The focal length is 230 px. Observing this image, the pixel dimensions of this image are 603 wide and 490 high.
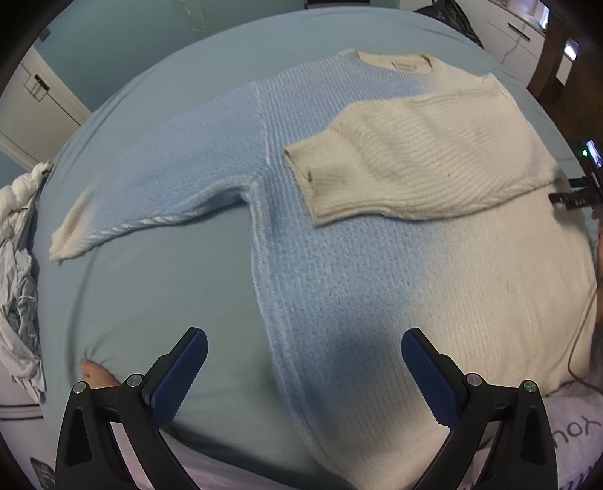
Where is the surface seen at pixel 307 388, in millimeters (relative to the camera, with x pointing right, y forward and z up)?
(2, 222, -138)

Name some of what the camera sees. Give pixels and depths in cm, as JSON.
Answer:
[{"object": "blue sleeve", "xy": [158, 188], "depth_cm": 30.0}, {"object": "pale blue bed", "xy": [143, 301], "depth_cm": 26.9}, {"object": "sweater", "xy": [377, 271], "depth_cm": 24.7}]

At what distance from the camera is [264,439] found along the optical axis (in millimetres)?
215

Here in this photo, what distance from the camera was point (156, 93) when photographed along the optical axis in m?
0.404

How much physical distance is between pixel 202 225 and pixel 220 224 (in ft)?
0.089

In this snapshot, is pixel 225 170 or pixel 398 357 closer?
pixel 398 357

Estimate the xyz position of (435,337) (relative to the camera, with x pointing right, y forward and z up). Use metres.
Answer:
(0.146, 0.223, -0.088)

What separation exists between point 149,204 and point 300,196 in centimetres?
23.5

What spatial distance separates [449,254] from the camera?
0.802 ft

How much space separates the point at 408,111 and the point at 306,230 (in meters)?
0.235

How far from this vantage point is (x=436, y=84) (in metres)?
0.316

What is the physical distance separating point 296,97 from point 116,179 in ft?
1.261

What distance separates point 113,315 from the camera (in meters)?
0.268

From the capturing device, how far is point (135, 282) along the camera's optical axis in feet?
0.908

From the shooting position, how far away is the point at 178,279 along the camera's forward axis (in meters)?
0.270

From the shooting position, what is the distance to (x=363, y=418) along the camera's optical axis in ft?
0.680

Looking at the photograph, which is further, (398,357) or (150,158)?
(150,158)
